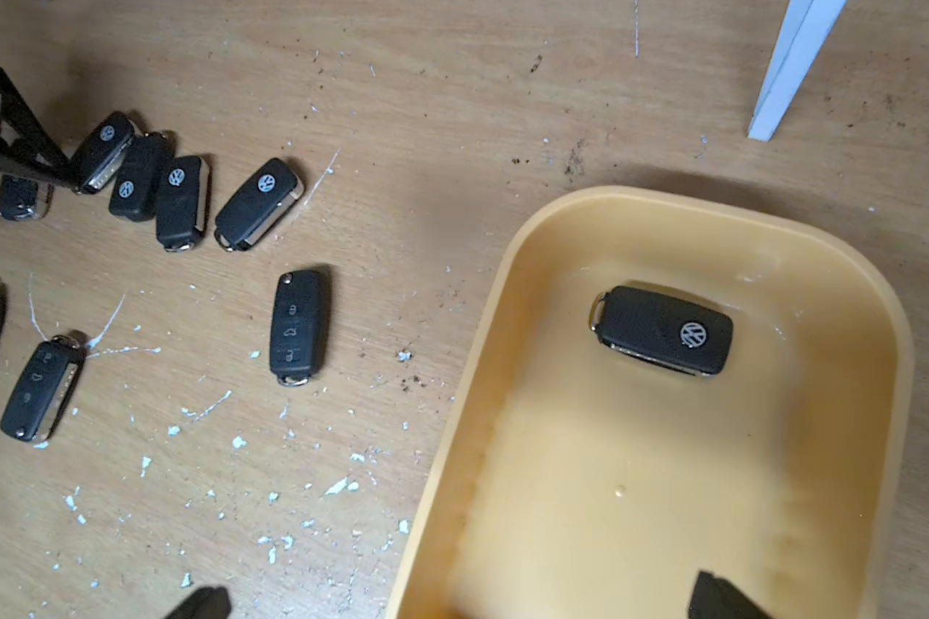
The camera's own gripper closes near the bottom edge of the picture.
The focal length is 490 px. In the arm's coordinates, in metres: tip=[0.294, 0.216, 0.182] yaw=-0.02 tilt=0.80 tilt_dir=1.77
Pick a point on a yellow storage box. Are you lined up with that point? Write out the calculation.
Yellow storage box: at (897, 380)
Where the gripper would land if lowered vertically: (521, 542)
Gap right in the picture ≈ 0.152 m
Gap up in the picture ≈ 0.062 m
Picture right, in the arm's axes = (cos(yaw), sin(yaw)) = (cos(-0.02), sin(-0.02)) = (1.000, -0.020)
Picture up, in the arm's axes = (-sin(yaw), cos(yaw)) = (0.020, 1.000)
Move = gap right · picture right + gap up · picture up = 0.152 · (1.000, -0.020) + 0.062 · (0.020, 1.000) = (0.153, 0.059) m
Target = tip + move = (0.294, 0.216) + (0.153, 0.059) = (0.447, 0.275) m
Distance to move = √(0.153² + 0.059²) = 0.164 m
Lined up (within 0.02 m)? 0.164 ≥ 0.02, so no
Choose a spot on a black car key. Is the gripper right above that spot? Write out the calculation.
Black car key: at (666, 329)
Where the gripper would land if lowered vertically: (521, 542)
Gap right in the picture ≈ 0.079 m
Gap up in the picture ≈ 0.099 m
Picture right, in the arm's axes = (cos(yaw), sin(yaw)) = (cos(-0.02), sin(-0.02)) = (1.000, -0.020)
Picture up, in the arm's axes = (-sin(yaw), cos(yaw)) = (0.020, 1.000)
Move = gap right · picture right + gap up · picture up = 0.079 · (1.000, -0.020) + 0.099 · (0.020, 1.000) = (0.081, 0.097) m
Target = tip + move = (0.294, 0.216) + (0.081, 0.097) = (0.375, 0.313) m
Distance to move = √(0.081² + 0.097²) = 0.126 m
Lined up (within 0.02 m)? 0.126 ≥ 0.02, so no
